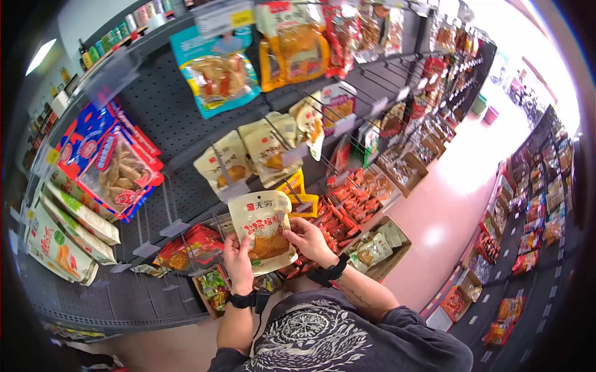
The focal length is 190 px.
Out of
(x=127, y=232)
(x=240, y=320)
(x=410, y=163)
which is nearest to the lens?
(x=240, y=320)

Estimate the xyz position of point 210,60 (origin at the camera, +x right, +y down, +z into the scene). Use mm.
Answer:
(-163, -231, 282)

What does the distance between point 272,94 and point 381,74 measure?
485 mm

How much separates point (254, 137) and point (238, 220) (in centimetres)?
21.2

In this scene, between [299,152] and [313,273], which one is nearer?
[313,273]

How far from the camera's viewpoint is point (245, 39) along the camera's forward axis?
10.79 inches

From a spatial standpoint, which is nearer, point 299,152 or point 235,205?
point 235,205

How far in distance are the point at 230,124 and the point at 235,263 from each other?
0.34m

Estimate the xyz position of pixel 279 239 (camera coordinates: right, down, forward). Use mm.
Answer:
(-39, 138, 443)

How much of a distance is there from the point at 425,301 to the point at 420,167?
3.963 ft

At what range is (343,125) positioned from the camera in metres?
0.42

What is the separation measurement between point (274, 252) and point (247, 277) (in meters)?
0.10

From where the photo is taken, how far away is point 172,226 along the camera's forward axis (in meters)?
0.33

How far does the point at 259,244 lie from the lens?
0.44 meters

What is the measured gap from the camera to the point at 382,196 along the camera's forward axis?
1449mm

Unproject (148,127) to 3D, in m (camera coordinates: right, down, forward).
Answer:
(-0.347, -0.128, 0.335)

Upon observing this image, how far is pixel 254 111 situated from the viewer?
0.48m

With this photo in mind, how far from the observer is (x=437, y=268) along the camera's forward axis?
1560 mm

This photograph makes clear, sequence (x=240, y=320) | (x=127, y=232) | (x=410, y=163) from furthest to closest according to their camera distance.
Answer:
(x=410, y=163) > (x=127, y=232) > (x=240, y=320)

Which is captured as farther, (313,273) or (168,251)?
(168,251)

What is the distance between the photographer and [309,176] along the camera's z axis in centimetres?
93.4

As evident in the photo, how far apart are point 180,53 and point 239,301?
0.52m

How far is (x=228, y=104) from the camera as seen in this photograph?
385mm
